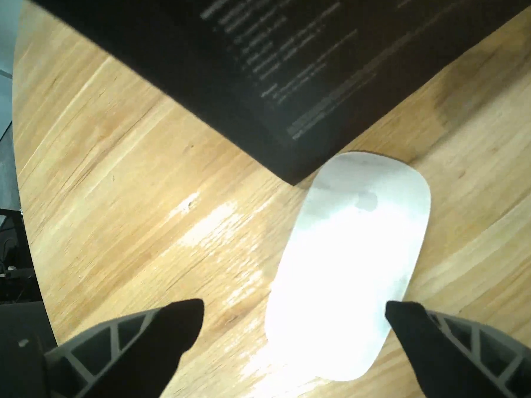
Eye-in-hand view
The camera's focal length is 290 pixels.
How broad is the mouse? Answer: ~58 mm
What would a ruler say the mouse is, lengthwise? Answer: ~110 mm
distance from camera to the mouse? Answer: ~129 mm
